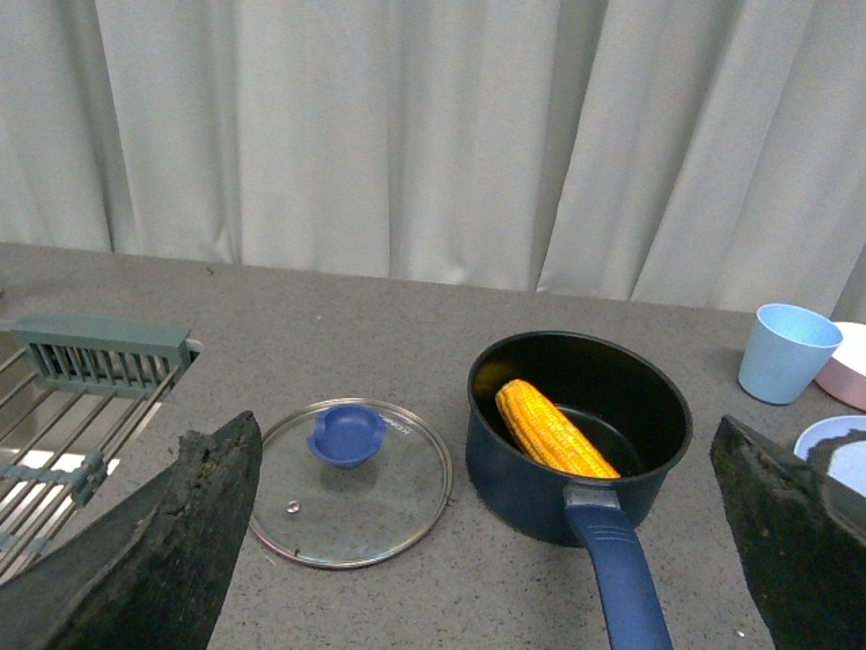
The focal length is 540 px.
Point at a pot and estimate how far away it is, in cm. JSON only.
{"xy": [627, 406], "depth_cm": 47.4}
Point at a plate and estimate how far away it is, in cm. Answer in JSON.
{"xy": [840, 457], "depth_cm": 47.2}
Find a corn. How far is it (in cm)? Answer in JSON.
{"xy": [545, 434], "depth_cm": 41.3}
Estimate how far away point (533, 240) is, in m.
0.68
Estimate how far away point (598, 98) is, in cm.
56.0
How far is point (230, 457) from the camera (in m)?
0.08
